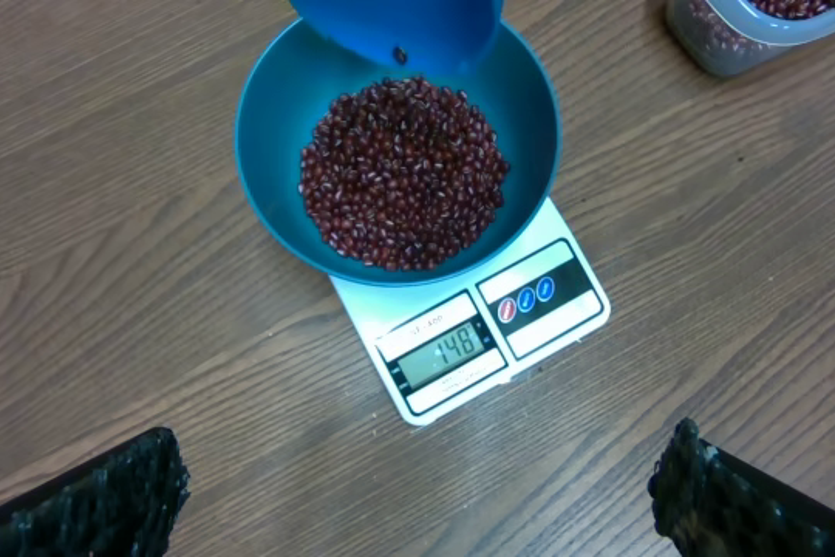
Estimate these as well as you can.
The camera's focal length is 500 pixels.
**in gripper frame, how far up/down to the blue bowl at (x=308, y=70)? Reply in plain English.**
Move 5.3 cm up.

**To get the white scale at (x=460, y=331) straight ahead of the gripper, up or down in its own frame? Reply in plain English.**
You'd move down.

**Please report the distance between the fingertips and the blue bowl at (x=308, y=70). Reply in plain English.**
About 26.4 cm from the blue bowl at (x=308, y=70).

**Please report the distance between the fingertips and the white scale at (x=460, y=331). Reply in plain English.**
About 22.7 cm from the white scale.

